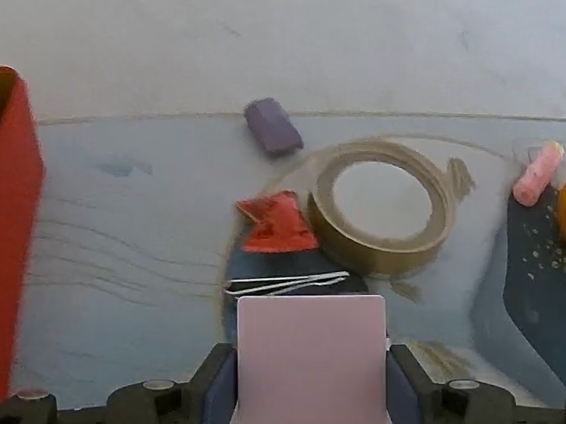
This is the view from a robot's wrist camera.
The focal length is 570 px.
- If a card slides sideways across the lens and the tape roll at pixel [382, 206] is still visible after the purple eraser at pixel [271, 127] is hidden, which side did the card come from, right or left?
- left
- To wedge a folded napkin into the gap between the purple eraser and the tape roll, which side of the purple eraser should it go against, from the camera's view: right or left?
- right
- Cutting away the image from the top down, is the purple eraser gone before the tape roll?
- yes
